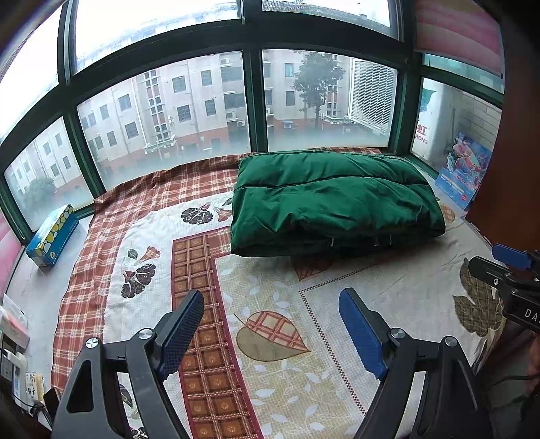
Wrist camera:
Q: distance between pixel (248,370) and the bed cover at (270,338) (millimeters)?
approx 59 mm

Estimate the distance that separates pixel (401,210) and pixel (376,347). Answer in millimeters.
Roughly 351 mm.

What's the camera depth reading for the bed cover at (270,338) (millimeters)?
Depth: 280 mm.

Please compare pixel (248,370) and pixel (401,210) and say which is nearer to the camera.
Pixel (248,370) is closest.

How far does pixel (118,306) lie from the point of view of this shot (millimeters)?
Pixel (118,306) sits about 309 mm away.

